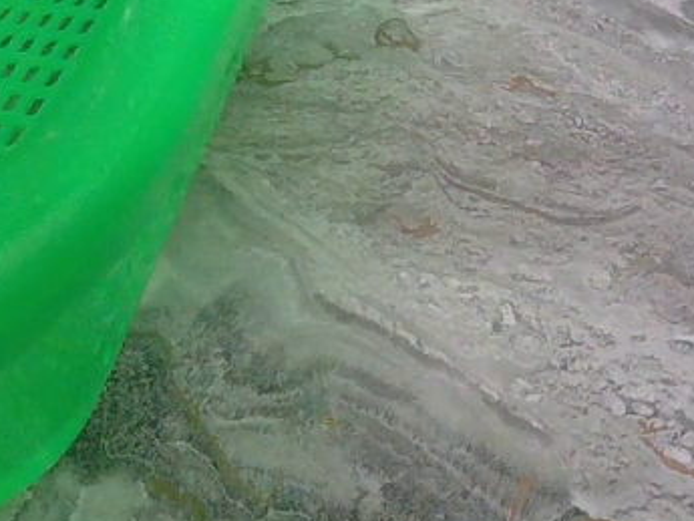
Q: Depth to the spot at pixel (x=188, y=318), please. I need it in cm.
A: 17.6
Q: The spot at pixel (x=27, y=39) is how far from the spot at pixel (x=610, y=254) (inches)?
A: 6.7
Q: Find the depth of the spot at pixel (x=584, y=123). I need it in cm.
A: 21.7
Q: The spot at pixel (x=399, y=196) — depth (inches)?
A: 7.9
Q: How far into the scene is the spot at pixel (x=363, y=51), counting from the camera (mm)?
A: 234
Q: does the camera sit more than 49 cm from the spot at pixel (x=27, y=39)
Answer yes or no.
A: No
